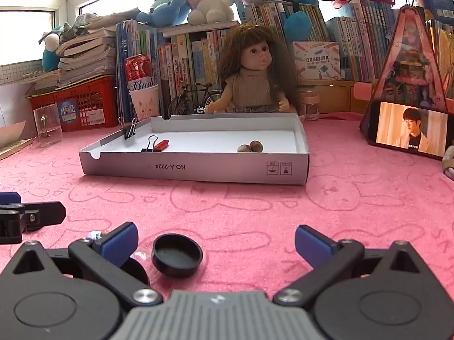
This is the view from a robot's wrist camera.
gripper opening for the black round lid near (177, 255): 3.3 cm
